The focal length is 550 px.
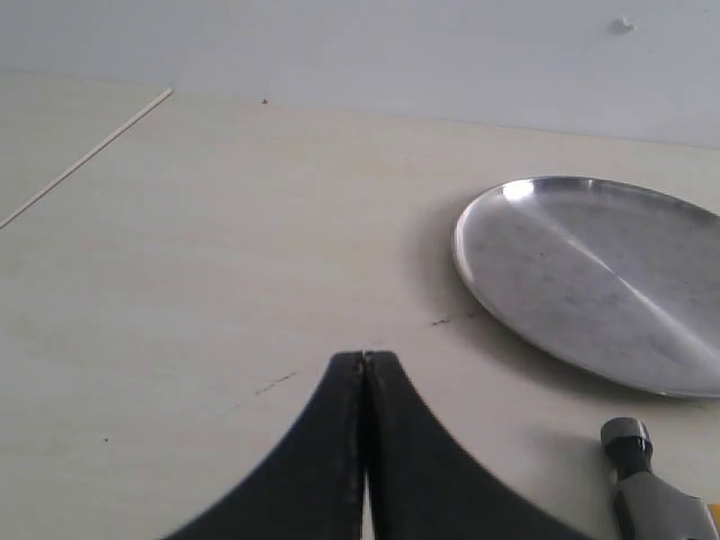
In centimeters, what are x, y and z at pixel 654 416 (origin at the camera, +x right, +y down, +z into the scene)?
(17.5, 10.1, 33.0)

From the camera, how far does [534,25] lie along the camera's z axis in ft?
1.990

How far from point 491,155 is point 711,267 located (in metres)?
0.241

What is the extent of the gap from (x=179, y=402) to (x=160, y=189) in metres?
0.257

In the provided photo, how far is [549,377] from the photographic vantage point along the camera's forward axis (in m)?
0.352

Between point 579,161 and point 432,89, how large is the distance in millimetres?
189

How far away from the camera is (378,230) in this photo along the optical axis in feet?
1.575

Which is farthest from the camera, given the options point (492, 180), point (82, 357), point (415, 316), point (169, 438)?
point (492, 180)

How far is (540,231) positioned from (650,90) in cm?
27.4

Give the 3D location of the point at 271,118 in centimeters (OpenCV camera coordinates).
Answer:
(-10.4, -15.2, 66.8)

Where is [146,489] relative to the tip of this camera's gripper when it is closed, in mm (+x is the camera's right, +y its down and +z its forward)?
(-107, 91, 161)

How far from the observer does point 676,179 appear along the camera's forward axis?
0.579 meters

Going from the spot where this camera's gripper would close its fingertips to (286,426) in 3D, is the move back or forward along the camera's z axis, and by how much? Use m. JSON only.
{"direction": "forward", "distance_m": 0.194}

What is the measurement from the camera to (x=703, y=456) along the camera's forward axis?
30.9cm

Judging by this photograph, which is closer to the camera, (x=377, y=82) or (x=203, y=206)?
(x=203, y=206)

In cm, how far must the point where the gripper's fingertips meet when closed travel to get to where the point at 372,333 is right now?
25.8

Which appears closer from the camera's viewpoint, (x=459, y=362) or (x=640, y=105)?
(x=459, y=362)

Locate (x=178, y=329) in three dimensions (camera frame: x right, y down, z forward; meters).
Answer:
(-0.120, 0.056, 0.372)

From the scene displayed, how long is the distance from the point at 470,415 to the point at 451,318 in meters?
0.082

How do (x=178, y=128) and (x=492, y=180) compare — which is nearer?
(x=492, y=180)

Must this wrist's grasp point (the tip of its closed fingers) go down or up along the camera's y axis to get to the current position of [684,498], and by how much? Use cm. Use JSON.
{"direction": "down", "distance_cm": 8.5}

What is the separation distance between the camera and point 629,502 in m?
0.265

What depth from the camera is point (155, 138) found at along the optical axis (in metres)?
0.608

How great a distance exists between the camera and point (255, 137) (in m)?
0.622

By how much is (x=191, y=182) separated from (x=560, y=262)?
0.342 metres

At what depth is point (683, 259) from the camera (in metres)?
0.458

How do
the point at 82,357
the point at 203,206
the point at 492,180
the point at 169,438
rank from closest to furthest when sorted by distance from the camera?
the point at 169,438, the point at 82,357, the point at 203,206, the point at 492,180
